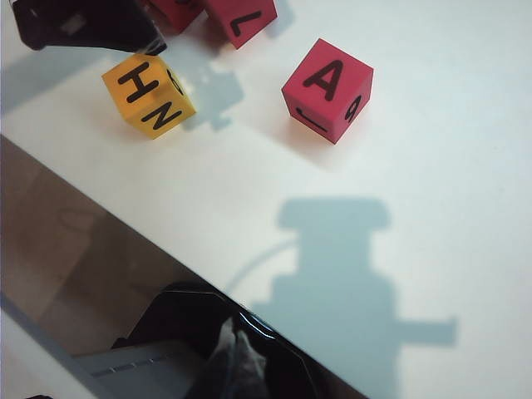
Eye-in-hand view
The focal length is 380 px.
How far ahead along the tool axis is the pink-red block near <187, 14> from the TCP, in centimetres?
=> 34.1 centimetres
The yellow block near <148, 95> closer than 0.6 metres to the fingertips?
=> yep
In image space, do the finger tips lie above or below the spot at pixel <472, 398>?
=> above
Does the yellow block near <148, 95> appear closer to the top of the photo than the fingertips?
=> yep
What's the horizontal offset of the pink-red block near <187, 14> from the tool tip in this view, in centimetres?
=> left: 7.8 centimetres
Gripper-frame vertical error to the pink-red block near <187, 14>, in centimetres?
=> up: 4.1 centimetres
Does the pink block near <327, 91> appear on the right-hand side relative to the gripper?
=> yep
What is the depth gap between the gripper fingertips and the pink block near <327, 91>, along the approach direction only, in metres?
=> 0.224 metres
